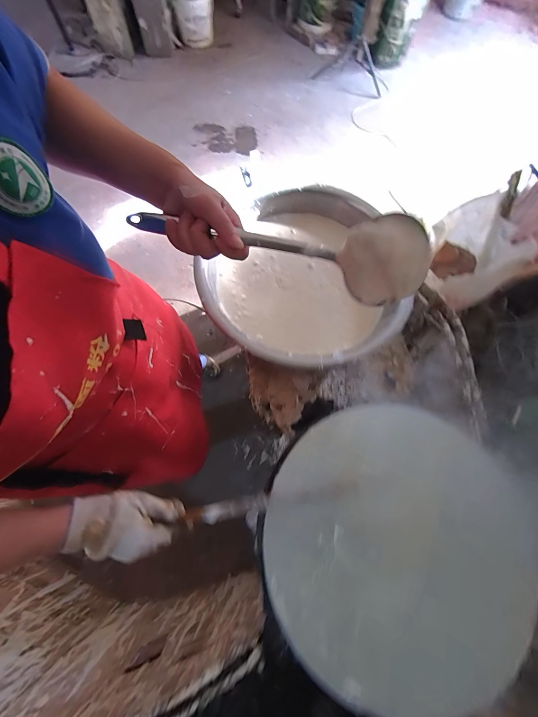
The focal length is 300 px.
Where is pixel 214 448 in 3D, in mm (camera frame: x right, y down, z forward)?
(-237, 378, 1304)

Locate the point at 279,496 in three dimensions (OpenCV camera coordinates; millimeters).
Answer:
(14, 199, 446)

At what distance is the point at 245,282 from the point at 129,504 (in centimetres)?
55.2

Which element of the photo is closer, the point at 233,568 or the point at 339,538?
the point at 339,538

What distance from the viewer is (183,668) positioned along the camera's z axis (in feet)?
1.857

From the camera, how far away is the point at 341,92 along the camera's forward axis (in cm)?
206.9

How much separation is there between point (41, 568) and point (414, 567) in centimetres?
123.8

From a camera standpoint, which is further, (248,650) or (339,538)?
(248,650)

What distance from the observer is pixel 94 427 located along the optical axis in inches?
15.82

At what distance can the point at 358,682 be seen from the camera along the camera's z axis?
39.7cm

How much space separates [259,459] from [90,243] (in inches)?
44.64

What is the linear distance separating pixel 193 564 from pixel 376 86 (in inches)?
118.72

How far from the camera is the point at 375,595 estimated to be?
1.381 ft

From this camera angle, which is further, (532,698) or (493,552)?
(532,698)

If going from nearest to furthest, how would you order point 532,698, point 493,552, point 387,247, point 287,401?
point 387,247
point 493,552
point 287,401
point 532,698

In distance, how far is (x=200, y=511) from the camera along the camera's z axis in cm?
43.5

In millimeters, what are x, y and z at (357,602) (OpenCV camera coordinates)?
(118, 328, 420)

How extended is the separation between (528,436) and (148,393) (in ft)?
4.141

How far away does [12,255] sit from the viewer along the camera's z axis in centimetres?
20.7

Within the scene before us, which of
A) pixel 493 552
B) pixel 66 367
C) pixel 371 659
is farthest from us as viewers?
pixel 493 552

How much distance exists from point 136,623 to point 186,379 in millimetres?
791

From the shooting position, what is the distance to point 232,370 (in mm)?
1428

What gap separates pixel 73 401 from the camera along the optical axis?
0.279 m
